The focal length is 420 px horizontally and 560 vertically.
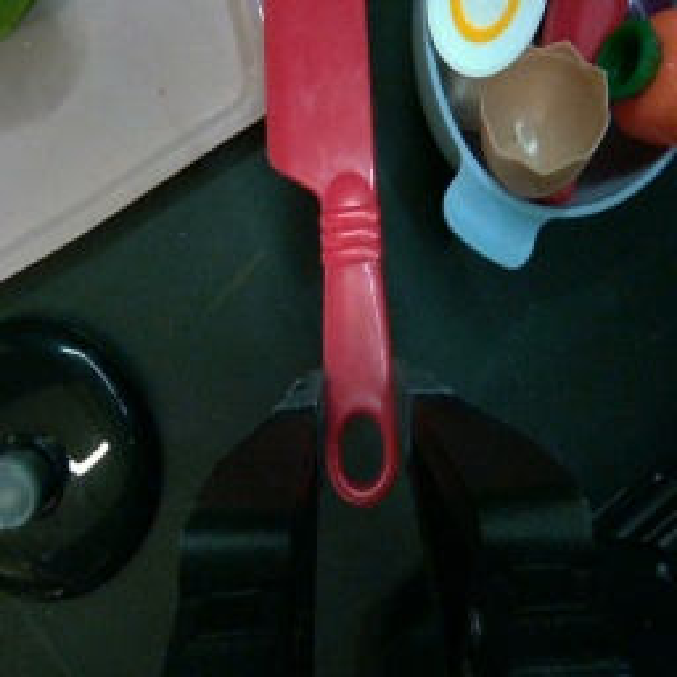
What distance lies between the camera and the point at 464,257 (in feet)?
0.70

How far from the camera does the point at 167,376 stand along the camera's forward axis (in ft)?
0.69

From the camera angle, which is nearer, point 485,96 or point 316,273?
point 485,96

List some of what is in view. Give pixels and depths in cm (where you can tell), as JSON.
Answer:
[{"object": "black lid", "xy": [62, 490], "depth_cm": 20.7}, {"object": "pink cutting board", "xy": [109, 136], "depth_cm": 19.1}, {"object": "blue bowl", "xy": [543, 199]}, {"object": "red toy knife", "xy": [339, 241]}]

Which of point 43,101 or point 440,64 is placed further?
point 43,101

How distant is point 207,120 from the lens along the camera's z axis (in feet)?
0.63

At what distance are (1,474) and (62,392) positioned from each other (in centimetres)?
3.6

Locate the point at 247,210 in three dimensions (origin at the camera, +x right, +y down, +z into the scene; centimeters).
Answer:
(-4.6, -4.6, 20.4)

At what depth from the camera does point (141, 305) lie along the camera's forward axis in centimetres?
20.6

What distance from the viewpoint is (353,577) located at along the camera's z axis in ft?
0.77

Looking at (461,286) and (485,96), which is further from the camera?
(461,286)

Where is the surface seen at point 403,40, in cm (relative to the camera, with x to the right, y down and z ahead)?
(3.0, -10.7, 19.9)

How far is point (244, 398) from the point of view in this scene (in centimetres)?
21.6

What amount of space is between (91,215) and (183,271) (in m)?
0.04

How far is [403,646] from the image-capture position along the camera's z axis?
241mm

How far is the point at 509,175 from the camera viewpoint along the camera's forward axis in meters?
0.15

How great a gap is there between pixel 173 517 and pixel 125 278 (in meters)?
0.10
